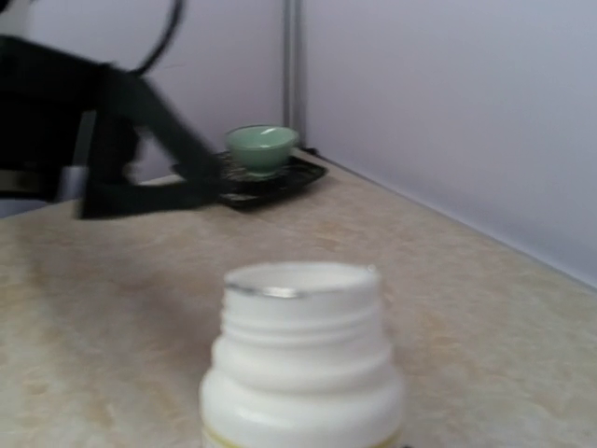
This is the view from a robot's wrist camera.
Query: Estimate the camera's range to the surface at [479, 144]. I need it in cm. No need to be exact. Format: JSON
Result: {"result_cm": 64}
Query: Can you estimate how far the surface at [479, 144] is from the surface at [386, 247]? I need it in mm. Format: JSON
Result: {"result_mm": 206}
